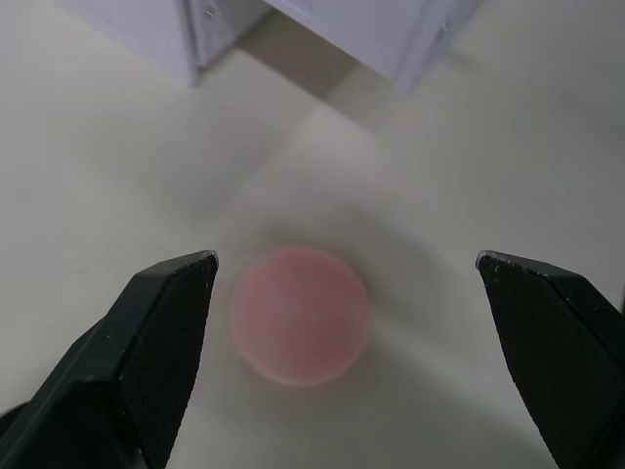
<question>Distance, the spot at pixel <516, 341> to the spot at pixel <146, 277>?
A) 7.8 cm
B) 2.5 cm
C) 5.3 cm
D) 3.6 cm</question>
<answer>A</answer>
<question>In this image, which is closer: the spot at pixel <516, 341> or the spot at pixel <618, 322>?
A) the spot at pixel <618, 322>
B) the spot at pixel <516, 341></question>
<answer>A</answer>
<question>I need to know if the spot at pixel <146, 277> is closer than 20 cm to the camera.
A) Yes
B) No</question>
<answer>A</answer>
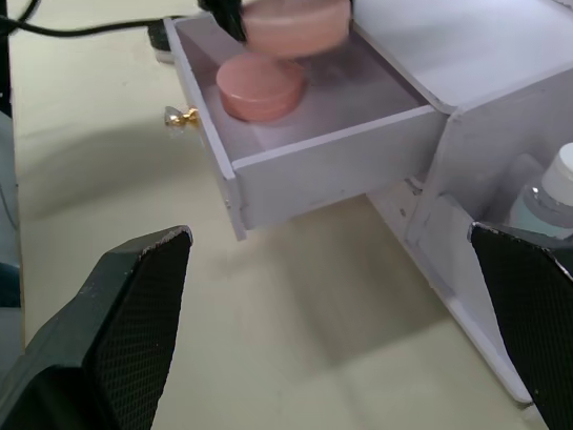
<question>Distance, the spot at pixel <216, 99> to the spot at pixel <267, 312>?
A) 13.7 cm
B) 26.5 cm</question>
<answer>A</answer>
<question>In this image, which is closer: the spot at pixel <519, 340> or the spot at pixel <216, 99>?
A) the spot at pixel <519, 340>
B) the spot at pixel <216, 99></question>
<answer>A</answer>
<question>I need to know if the spot at pixel <516, 106> is closer than 10 cm to the camera.
A) No
B) Yes</question>
<answer>A</answer>
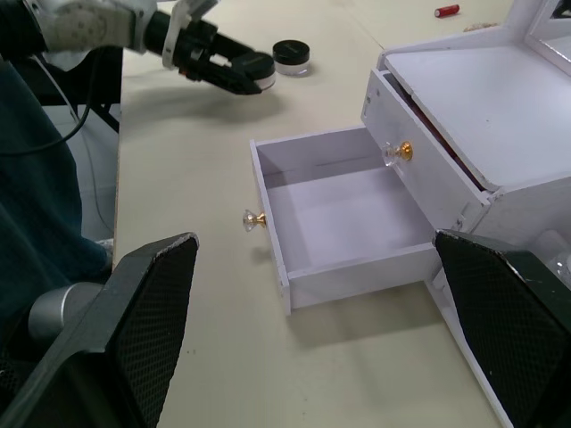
<question>Distance, the spot at pixel <506, 335> to the spot at pixel <329, 391>?
A) 37.5 cm
B) 18.6 cm</question>
<answer>B</answer>
<question>In this image, which is closer: the spot at pixel <448, 236> or the spot at pixel <45, 26>?
A) the spot at pixel <45, 26>
B) the spot at pixel <448, 236></question>
<answer>B</answer>
<question>I need to know if the spot at pixel <329, 391> is closer than 36 cm to the camera.
A) No
B) Yes</question>
<answer>B</answer>
